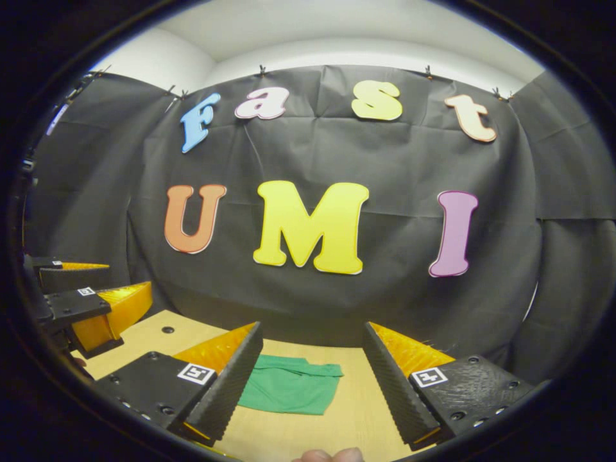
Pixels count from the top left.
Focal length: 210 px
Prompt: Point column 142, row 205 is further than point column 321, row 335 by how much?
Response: 10.0 cm.

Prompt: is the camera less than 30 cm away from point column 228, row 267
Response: No.

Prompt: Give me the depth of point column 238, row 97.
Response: 73.1 cm.

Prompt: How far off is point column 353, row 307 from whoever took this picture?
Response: 59.1 cm.

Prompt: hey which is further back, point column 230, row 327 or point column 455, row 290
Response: Point column 230, row 327.

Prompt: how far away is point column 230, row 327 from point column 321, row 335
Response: 35.4 cm.

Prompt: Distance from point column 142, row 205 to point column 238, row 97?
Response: 72.7 cm.

